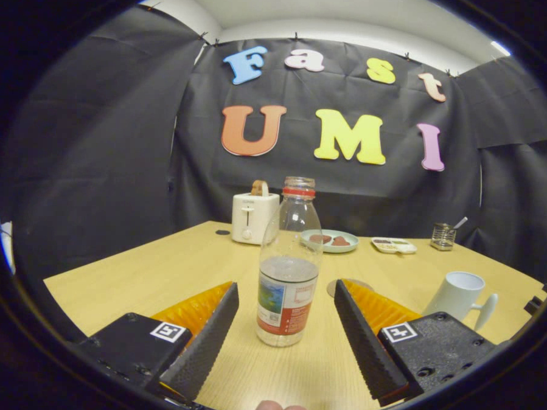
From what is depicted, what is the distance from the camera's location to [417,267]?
0.40 metres

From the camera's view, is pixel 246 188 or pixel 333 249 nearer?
pixel 333 249

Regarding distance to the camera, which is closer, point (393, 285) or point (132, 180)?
point (393, 285)

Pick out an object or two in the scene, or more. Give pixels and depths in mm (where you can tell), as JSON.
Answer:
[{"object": "clear plastic bottle", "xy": [287, 268]}, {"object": "small white tray", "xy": [394, 244], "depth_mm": 573}, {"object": "round brown coaster", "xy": [332, 289]}, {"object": "white toaster", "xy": [254, 216], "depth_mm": 583}, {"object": "white cup", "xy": [460, 295]}, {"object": "glass holder", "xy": [443, 235]}]

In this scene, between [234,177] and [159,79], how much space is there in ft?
2.59

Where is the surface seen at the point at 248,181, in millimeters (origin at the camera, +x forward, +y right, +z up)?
(894, -114, 122)

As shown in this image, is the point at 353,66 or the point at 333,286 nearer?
the point at 333,286

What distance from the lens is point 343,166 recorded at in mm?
849

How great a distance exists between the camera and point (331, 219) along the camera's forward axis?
2.785 ft

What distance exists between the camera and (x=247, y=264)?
45.7 cm

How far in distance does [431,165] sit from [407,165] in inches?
6.46

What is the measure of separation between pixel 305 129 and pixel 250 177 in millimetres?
368

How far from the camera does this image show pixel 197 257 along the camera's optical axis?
475 mm

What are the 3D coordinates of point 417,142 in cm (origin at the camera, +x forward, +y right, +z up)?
(79.6, 74.2, 38.7)

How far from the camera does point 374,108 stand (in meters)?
0.84

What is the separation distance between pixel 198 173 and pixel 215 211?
0.23m

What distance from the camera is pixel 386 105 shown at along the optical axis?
0.83 m

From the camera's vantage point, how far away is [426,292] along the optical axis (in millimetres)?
280
